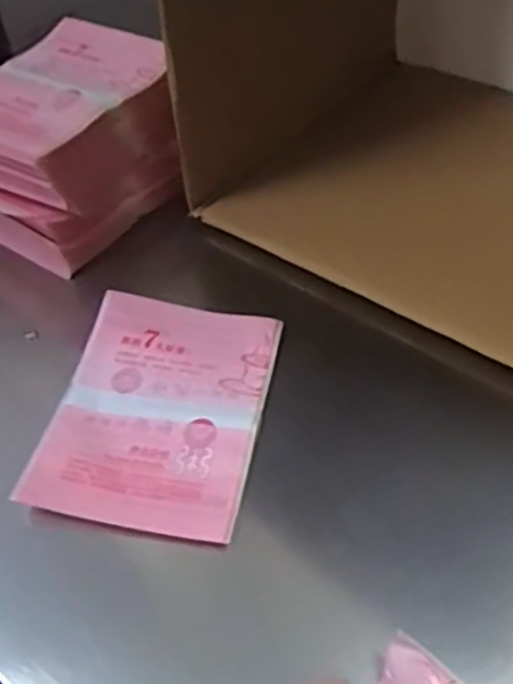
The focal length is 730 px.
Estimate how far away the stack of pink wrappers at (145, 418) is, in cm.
45.4
